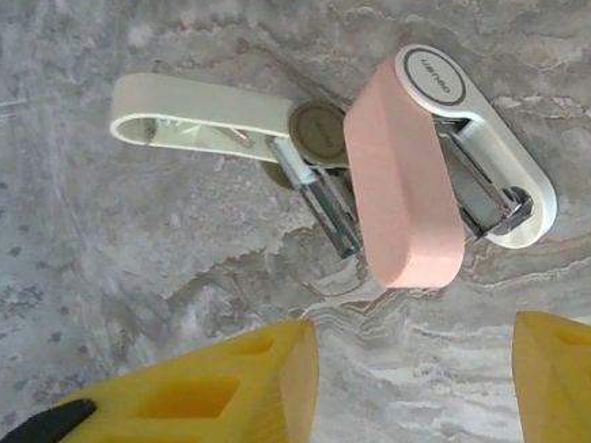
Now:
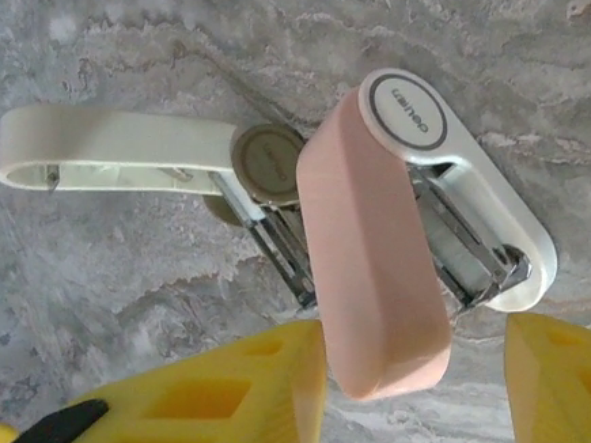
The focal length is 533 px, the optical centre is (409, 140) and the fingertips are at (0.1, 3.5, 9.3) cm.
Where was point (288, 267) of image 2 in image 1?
[331, 225]
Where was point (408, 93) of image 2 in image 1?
[434, 63]
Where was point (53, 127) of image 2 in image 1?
[155, 88]
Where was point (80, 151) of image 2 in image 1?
[172, 110]
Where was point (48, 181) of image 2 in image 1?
[146, 135]
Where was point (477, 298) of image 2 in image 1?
[489, 231]
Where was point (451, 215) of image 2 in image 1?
[469, 160]
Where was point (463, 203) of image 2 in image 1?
[479, 152]
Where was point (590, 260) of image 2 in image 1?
[583, 200]
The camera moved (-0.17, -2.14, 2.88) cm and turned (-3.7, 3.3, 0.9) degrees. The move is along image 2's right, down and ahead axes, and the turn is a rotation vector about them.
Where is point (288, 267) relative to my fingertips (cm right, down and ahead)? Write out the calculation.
Same point in image 1: (331, 225)
Lens distortion: small
Without the rotation = (331, 225) rotated by (3.7, -3.3, -0.9) degrees = (301, 192)
Shift in y = 192 - 267 = -75 px
Pixels from centre = 192 - 140 = 52 px
Depth = (focal length * move down - pixels from centre * move ahead) / shift = (533 * (-2.14) - 52 * 2.88) / (-75) = (-1140.62 - 149.76) / (-75) = -1290.38 / (-75) = 17.2 cm
Right of the camera = (x - centre x) * depth / focal length = (288 - 409) * 17.2 / 533 = -3.9 cm
Down from the camera = (y - centre y) * depth / focal length = (267 - 140) * 17.2 / 533 = 4.1 cm
From the fingertips = (right, down, depth) - fingertips = (-3.9, 4.1, 17.2) - (0.1, 3.5, 9.3) = (-4.0, 0.6, 7.9) cm
Would closing now pinch that exact spot? no
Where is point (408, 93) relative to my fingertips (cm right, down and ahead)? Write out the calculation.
Same point in image 1: (434, 63)
Lens distortion: small
Without the rotation = (434, 63) rotated by (3.7, -3.3, -0.9) degrees = (402, 27)
Shift in y = 27 - 93 = -66 px
Pixels from centre = 27 - 140 = -113 px
Depth = (focal length * move down - pixels from centre * move ahead) / shift = (533 * (-2.14) - (-113) * 2.88) / (-66) = (-1140.62 - (-325.44)) / (-66) = -815.18 / (-66) = 12.4 cm
Right of the camera = (x - centre x) * depth / focal length = (408 - 409) * 12.4 / 533 = 0.0 cm
Down from the camera = (y - centre y) * depth / focal length = (93 - 140) * 12.4 / 533 = -1.1 cm
From the fingertips = (right, down, depth) - fingertips = (0.0, -1.1, 12.4) - (0.1, 3.5, 9.3) = (-0.1, -4.6, 3.1) cm
Would closing now pinch that exact spot? no
